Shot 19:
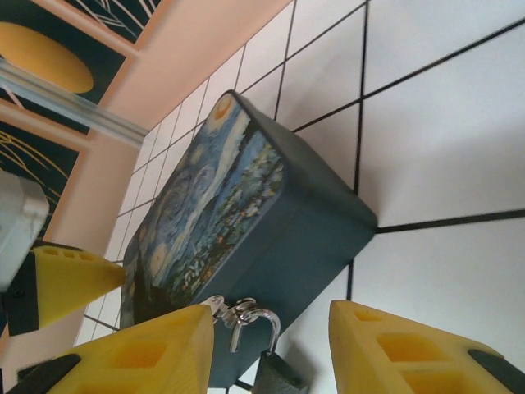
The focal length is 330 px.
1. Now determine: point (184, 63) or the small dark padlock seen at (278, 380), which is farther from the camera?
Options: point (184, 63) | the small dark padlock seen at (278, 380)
point (184, 63)
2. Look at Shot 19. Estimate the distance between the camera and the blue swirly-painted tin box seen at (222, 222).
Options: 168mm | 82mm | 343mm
168mm
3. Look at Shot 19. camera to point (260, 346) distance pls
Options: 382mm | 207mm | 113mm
207mm
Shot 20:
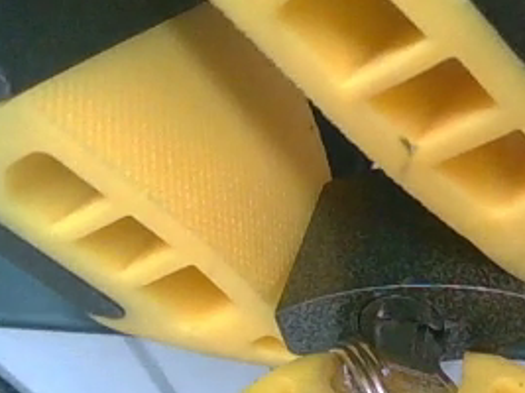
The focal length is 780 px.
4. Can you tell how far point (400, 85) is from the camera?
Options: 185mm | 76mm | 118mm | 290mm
76mm
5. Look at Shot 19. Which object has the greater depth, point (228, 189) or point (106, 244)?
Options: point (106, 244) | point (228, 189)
point (106, 244)
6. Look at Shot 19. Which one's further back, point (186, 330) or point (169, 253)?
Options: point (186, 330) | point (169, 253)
point (169, 253)
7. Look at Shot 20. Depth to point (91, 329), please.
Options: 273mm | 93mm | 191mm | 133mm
133mm
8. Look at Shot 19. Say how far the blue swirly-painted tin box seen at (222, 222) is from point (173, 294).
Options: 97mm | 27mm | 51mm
51mm
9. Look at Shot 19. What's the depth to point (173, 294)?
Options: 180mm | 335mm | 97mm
180mm
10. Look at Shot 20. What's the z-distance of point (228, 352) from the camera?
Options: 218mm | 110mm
110mm
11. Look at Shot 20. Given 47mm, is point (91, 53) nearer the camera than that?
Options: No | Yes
No
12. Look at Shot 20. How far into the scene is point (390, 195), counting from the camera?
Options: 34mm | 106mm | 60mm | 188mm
106mm
